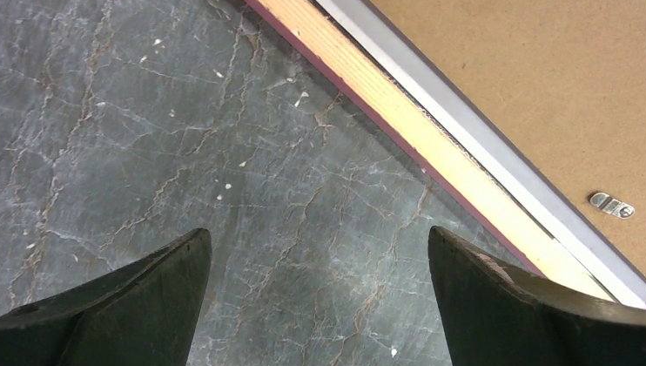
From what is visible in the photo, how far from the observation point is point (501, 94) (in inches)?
7.23

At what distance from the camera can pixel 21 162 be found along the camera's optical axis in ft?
0.594

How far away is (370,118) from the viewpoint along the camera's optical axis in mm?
191

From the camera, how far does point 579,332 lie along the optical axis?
0.062 m

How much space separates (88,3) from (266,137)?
10.3 cm

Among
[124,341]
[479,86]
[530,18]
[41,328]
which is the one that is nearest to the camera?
[41,328]

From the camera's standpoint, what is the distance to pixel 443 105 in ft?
0.633

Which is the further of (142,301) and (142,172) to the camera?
(142,172)

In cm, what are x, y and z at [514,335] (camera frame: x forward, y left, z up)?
(8.2, -4.3, -3.4)

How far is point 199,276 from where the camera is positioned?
0.134 meters

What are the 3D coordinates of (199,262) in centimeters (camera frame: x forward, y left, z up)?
(13.4, 4.4, -2.8)

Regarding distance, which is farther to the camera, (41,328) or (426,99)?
(426,99)

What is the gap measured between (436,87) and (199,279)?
0.143 metres

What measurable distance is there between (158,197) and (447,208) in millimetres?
153

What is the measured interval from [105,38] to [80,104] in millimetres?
34

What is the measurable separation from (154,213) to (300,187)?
0.076m

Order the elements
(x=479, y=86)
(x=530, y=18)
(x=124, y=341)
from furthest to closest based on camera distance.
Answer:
(x=479, y=86) → (x=530, y=18) → (x=124, y=341)

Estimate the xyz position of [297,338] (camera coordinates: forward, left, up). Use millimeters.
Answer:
(206, 14, -86)

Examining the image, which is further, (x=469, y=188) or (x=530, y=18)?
(x=469, y=188)

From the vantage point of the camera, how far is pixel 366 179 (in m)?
0.201

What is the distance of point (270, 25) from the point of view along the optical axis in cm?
18.7

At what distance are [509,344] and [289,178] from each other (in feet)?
0.435

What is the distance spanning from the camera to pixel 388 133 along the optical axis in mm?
189
